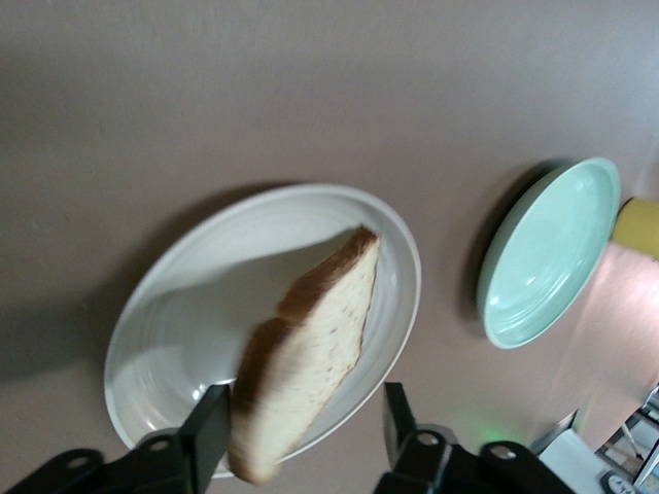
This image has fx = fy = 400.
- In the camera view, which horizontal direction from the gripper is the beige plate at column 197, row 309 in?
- left
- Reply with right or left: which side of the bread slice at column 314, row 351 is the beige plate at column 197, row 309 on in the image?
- left
